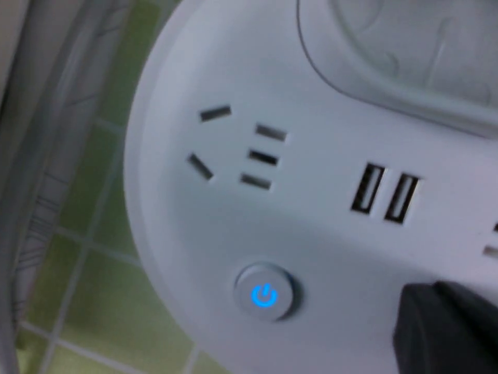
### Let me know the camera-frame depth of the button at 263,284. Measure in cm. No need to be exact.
About 12cm.

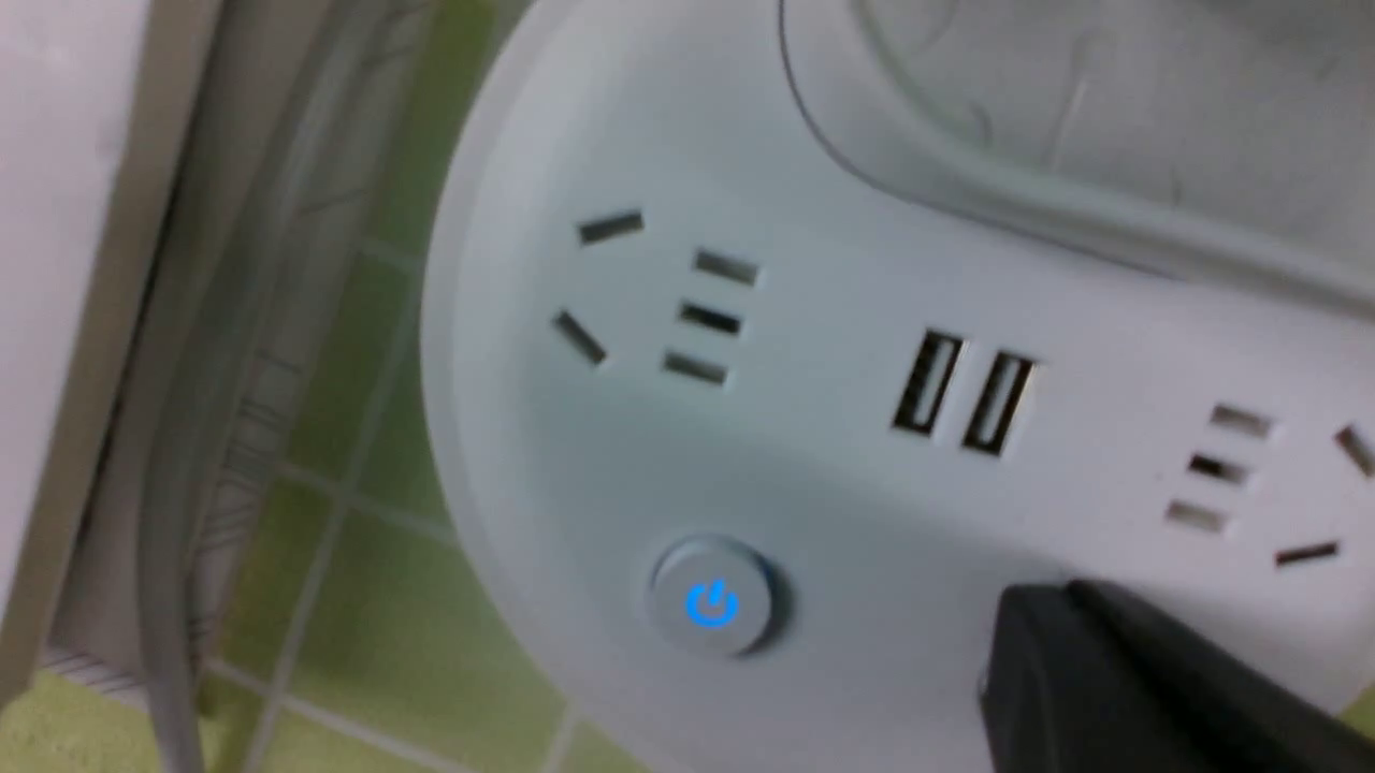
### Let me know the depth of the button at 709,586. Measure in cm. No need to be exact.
About 12cm.

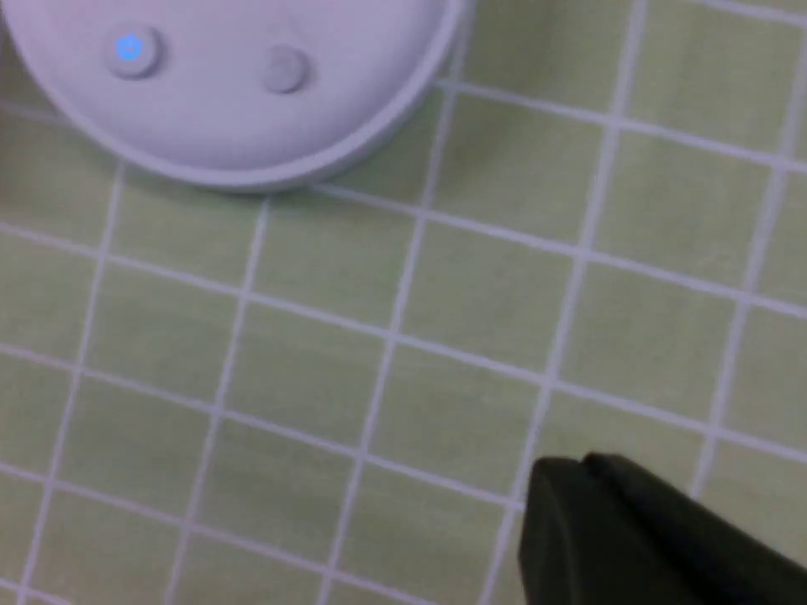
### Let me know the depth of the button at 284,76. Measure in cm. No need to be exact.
About 20cm.

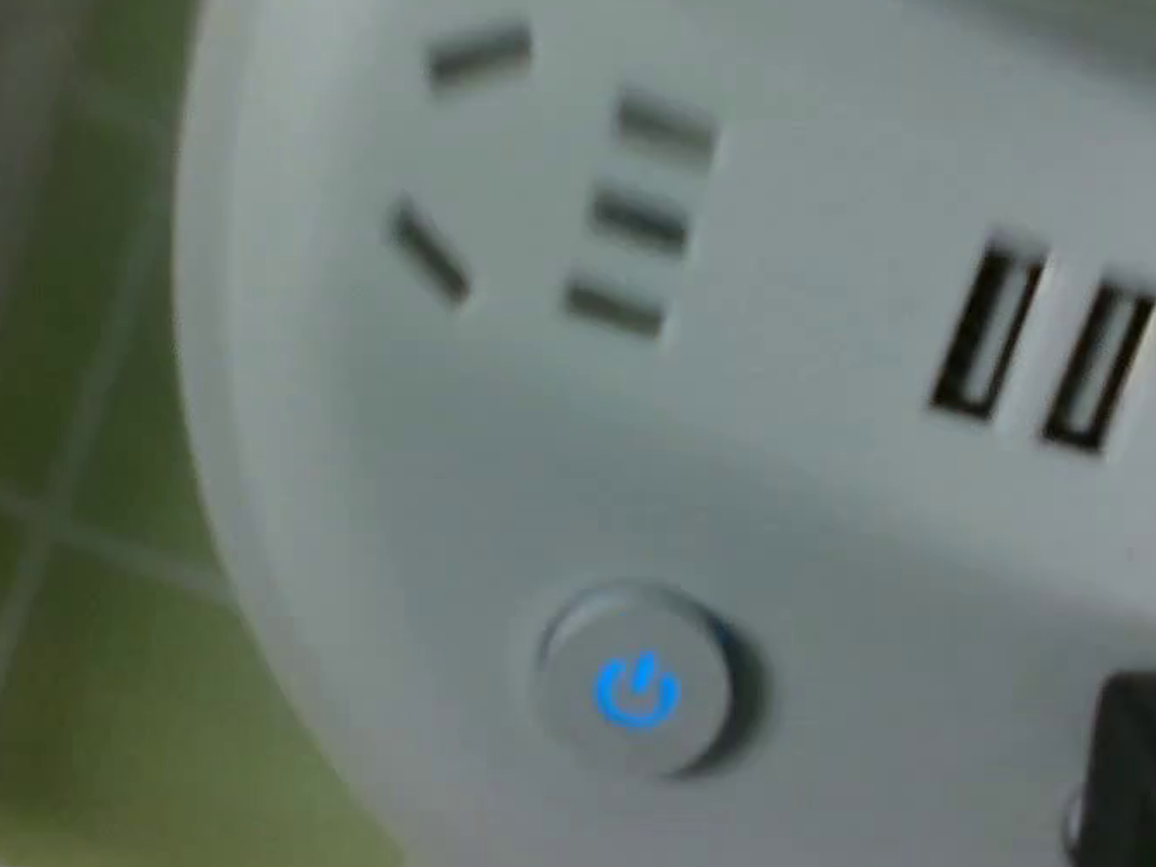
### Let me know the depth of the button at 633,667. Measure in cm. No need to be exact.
About 12cm.

